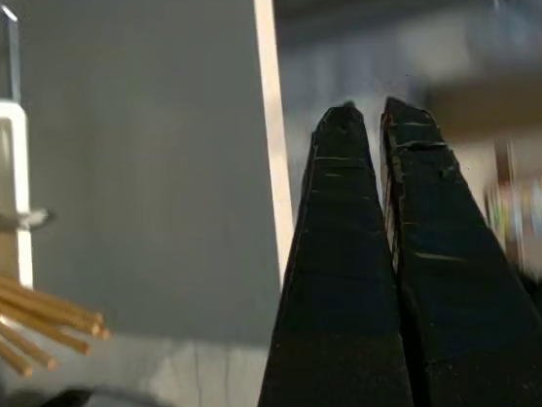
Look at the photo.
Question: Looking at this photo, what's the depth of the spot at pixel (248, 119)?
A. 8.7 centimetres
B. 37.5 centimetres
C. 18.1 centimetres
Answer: B. 37.5 centimetres

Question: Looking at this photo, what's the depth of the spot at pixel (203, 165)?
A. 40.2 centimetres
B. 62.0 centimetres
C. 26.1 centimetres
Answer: A. 40.2 centimetres

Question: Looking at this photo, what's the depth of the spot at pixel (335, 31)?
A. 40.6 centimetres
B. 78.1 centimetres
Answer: B. 78.1 centimetres

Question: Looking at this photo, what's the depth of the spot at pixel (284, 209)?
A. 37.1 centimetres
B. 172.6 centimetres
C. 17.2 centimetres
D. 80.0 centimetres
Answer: A. 37.1 centimetres

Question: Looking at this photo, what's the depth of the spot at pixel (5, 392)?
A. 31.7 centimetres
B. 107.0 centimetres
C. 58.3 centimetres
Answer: B. 107.0 centimetres

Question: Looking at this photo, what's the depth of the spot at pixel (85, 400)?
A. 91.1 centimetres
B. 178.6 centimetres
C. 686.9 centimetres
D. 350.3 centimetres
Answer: A. 91.1 centimetres

